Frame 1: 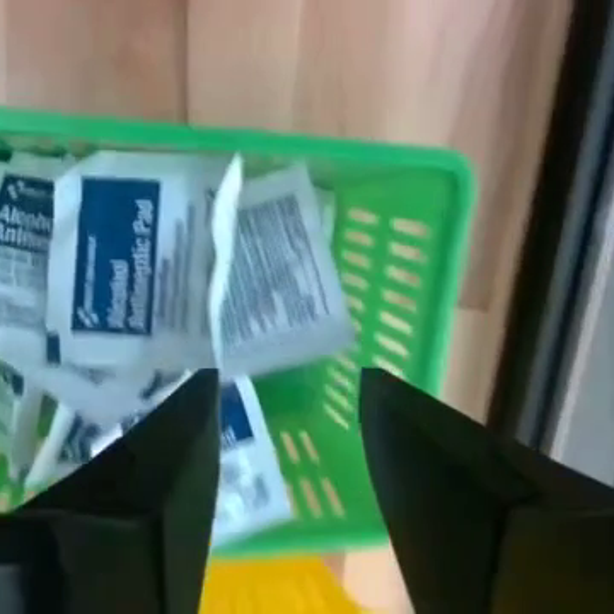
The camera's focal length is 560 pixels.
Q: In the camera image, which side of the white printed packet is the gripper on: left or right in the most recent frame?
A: Right
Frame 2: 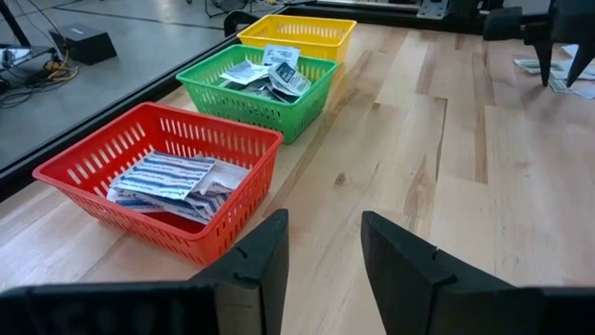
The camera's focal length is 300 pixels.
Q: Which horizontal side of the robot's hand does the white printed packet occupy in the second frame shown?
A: Left
